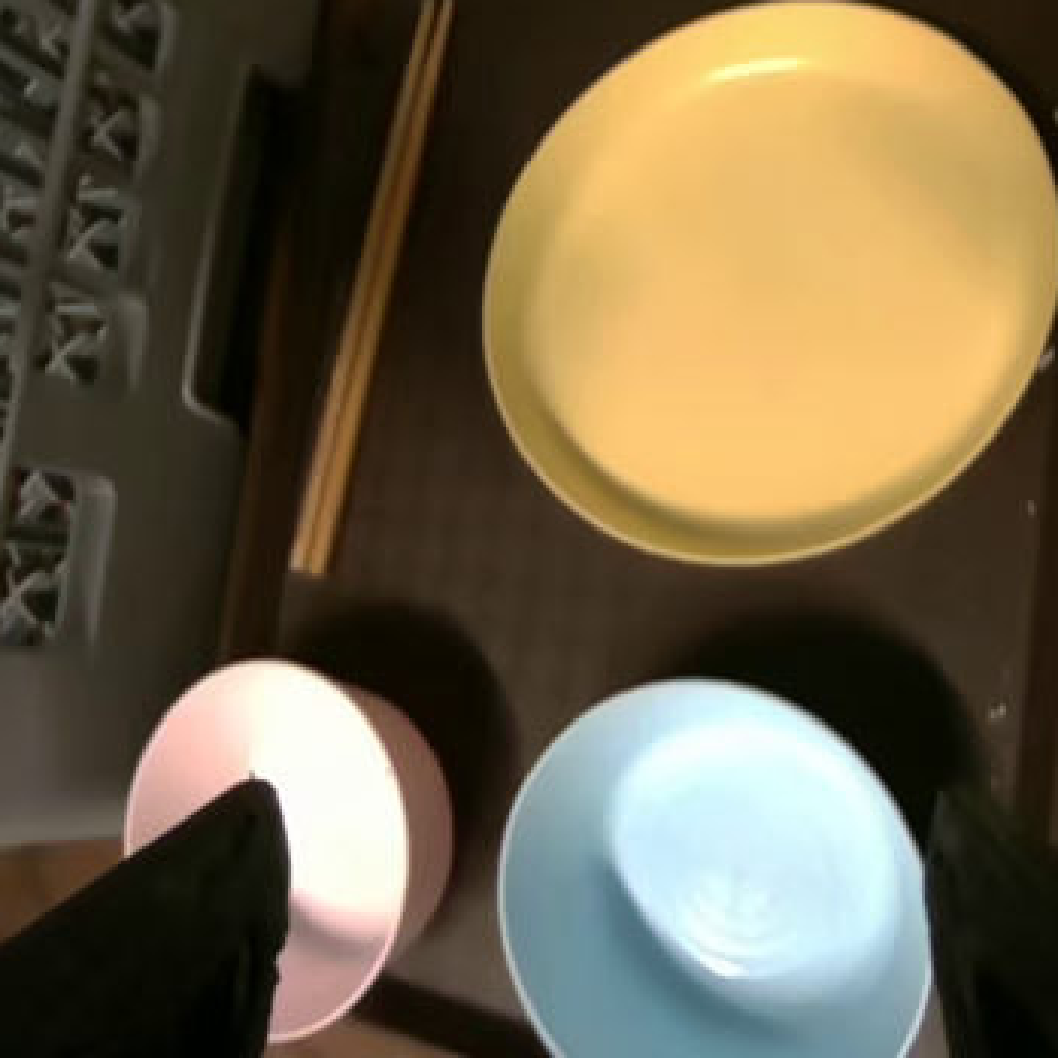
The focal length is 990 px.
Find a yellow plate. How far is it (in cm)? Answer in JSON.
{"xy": [774, 259], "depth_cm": 32.4}
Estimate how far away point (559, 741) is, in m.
0.285
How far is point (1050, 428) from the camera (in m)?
0.285
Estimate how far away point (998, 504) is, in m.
0.288
